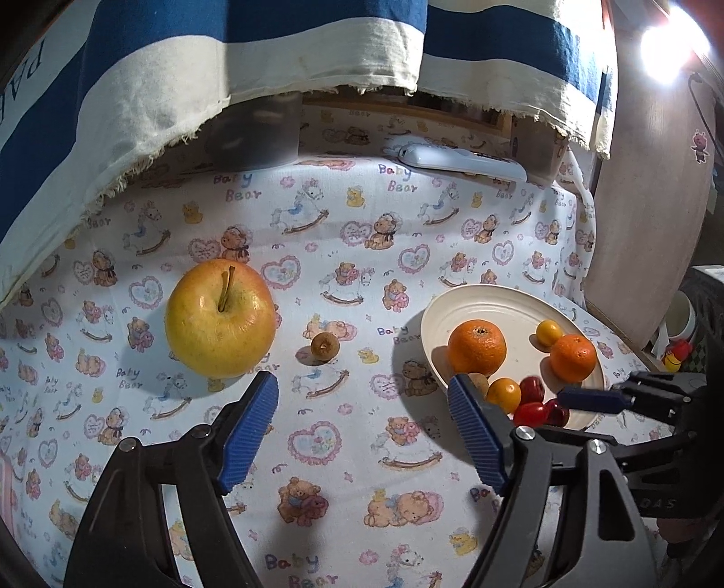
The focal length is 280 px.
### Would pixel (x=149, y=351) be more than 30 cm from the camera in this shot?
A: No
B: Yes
A

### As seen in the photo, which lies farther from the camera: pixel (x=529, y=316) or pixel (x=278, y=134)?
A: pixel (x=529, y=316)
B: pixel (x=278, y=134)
A

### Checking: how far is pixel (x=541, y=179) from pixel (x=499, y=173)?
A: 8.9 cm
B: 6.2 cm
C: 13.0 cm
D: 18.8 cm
C

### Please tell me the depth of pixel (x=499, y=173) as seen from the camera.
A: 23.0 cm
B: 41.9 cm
A

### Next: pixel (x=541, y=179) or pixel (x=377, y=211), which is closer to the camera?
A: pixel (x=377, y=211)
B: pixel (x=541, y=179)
A

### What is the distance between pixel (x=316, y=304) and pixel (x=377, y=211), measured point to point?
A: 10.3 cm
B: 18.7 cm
A

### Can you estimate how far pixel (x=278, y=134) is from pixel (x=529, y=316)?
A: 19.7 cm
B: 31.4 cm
B

